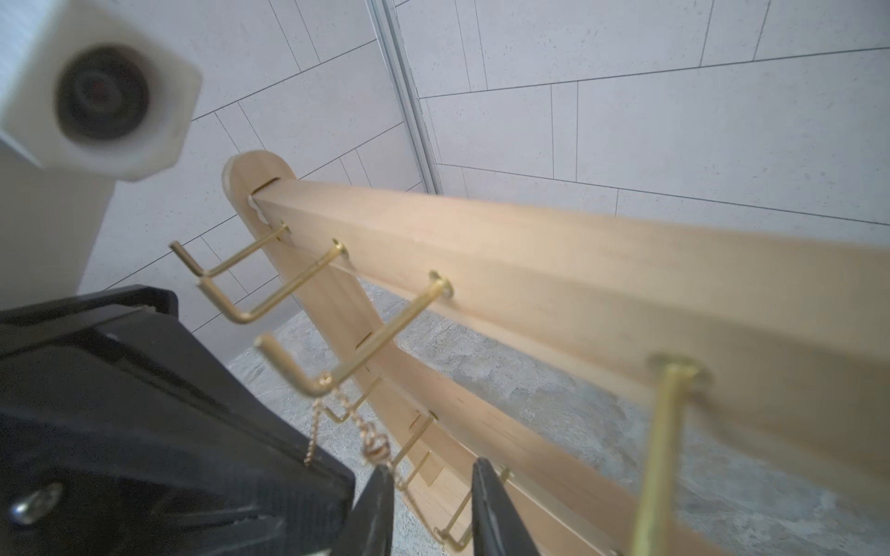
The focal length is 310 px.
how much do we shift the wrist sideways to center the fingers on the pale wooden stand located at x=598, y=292 right by 0.8 inches
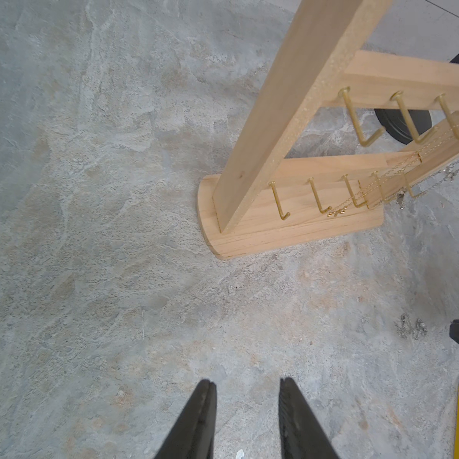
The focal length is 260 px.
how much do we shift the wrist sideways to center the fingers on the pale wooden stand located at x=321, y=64 right by 1.2 inches
